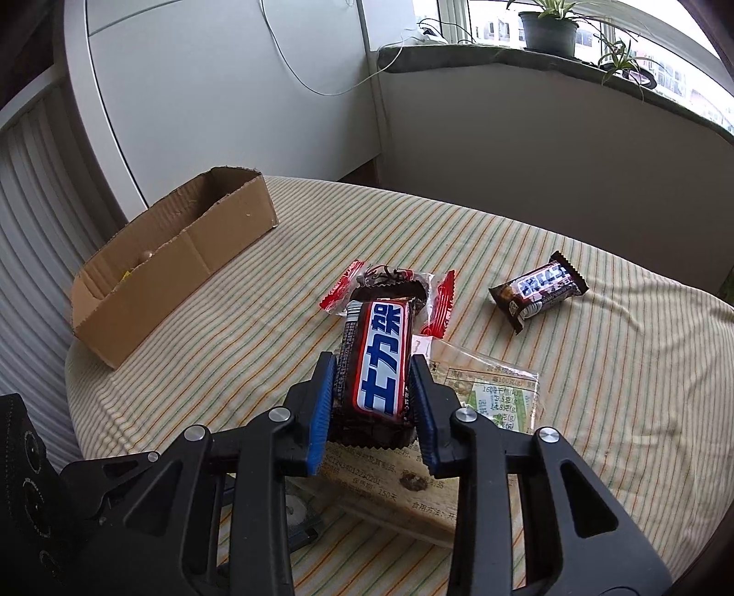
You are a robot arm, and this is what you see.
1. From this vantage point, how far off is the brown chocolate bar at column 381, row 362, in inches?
3.9 inches
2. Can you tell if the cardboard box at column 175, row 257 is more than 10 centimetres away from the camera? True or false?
true
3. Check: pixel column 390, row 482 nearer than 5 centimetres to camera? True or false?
false
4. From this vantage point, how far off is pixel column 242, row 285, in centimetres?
24.0 centimetres
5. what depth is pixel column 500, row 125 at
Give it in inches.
19.8 inches
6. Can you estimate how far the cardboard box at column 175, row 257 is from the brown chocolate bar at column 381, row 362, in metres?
0.219 metres
